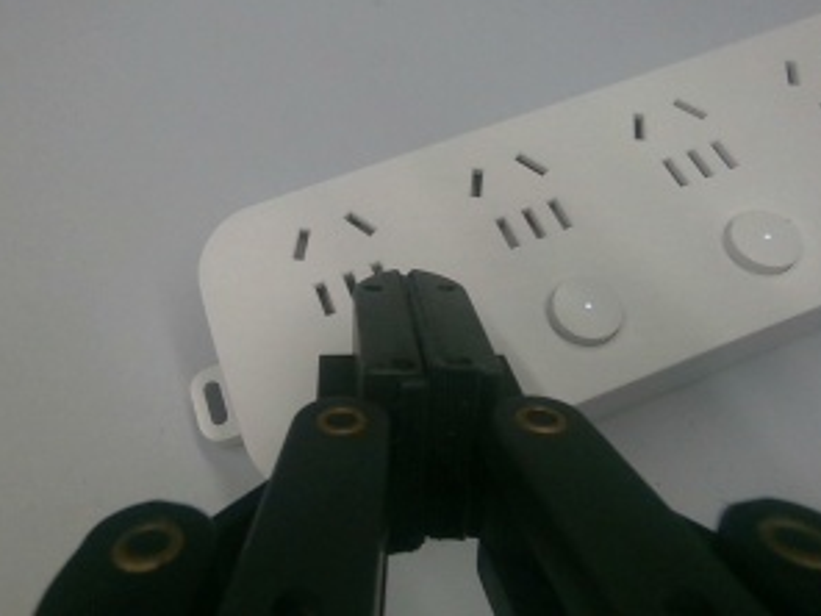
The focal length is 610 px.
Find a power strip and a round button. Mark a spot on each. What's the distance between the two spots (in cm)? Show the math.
Power strip: pixel (667, 220), depth ≈ 13.1 cm
Round button: pixel (583, 309), depth ≈ 12.2 cm
Difference in the image plane ≈ 2.9 cm
Depth difference = 13.1 − 12.2 = 0.9 cm
Distance = √(difference in the image plane² + depth difference²) = √(2.9² + 0.9²) = 3.0 cm
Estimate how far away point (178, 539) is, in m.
0.056
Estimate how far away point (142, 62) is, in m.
0.203
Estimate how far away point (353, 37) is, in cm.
20.2
